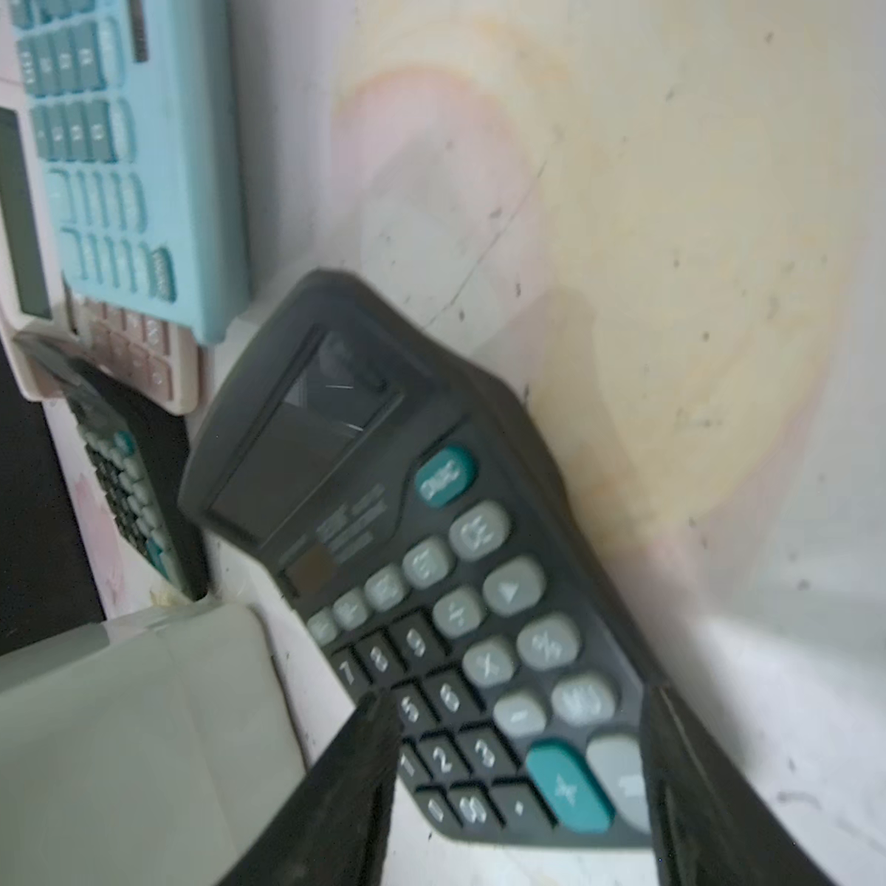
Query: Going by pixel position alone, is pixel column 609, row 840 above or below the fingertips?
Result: below
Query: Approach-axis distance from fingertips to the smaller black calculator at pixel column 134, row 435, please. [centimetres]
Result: 15.6
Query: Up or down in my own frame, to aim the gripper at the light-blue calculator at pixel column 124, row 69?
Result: up
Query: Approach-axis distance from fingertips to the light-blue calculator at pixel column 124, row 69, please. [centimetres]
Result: 13.4
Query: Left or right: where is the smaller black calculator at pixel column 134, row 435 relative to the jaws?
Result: left
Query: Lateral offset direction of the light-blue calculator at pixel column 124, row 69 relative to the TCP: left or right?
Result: left
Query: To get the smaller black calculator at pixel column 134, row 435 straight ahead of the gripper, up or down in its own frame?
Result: down
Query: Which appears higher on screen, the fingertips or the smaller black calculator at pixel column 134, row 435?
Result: the smaller black calculator at pixel column 134, row 435
